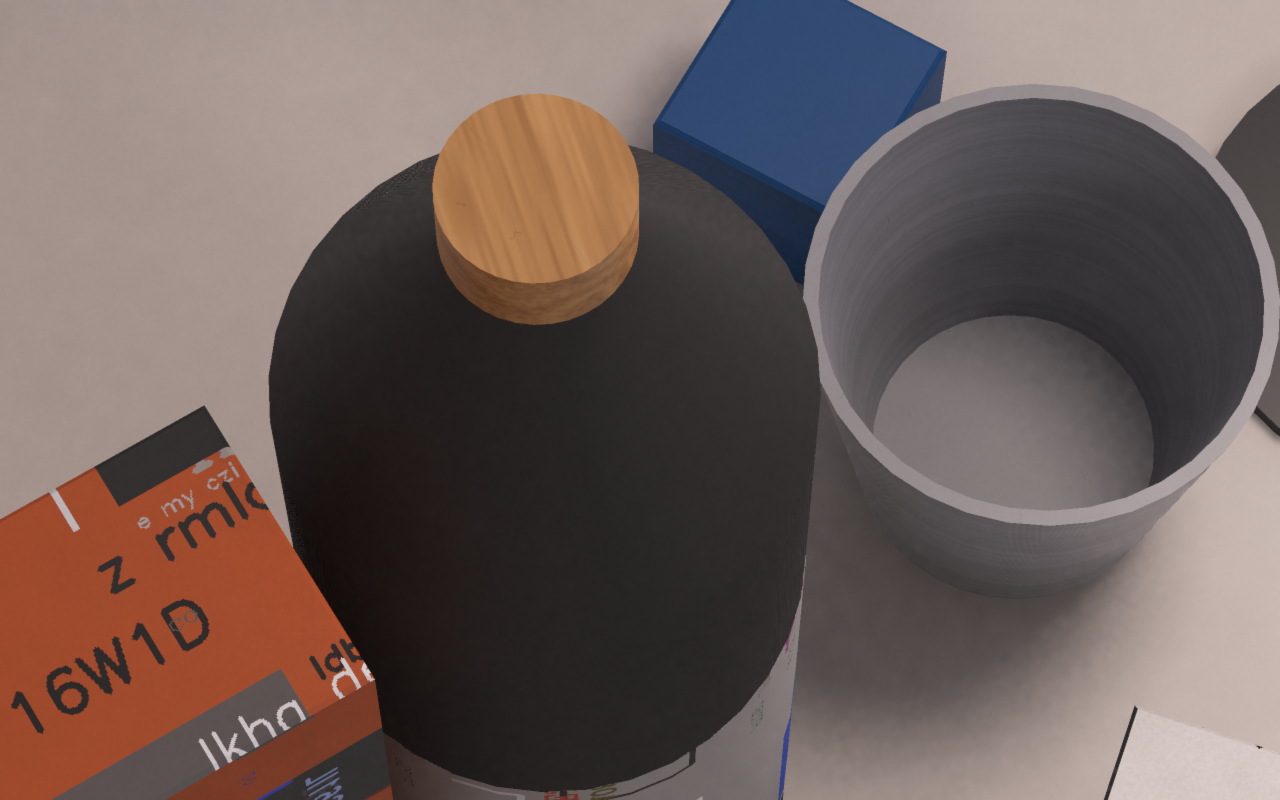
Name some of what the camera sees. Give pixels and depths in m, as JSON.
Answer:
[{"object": "cube", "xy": [793, 107], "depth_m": 1.043}, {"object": "cup", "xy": [1036, 330], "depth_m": 1.068}]

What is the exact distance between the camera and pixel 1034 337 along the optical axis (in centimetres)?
106.8

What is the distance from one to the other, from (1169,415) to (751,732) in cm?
18.0

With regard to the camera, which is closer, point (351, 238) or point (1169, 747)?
point (351, 238)

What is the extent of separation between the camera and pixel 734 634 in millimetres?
836

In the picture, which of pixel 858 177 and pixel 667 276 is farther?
pixel 858 177

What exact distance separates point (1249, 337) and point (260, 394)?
0.210 metres

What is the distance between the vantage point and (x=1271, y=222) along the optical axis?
3.534 ft

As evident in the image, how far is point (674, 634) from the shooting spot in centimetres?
81.3

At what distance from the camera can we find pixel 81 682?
0.756 meters

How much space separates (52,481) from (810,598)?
15.8cm

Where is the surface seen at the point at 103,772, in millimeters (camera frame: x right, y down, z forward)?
(-78, 54, 751)

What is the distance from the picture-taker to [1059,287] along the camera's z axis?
1057 millimetres

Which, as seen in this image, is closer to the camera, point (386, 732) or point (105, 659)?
point (105, 659)

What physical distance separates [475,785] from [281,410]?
96 mm

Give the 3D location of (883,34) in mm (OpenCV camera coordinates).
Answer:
(50, -75, 1049)

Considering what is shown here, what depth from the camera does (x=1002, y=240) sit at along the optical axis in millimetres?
1044

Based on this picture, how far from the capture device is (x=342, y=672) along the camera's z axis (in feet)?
2.483
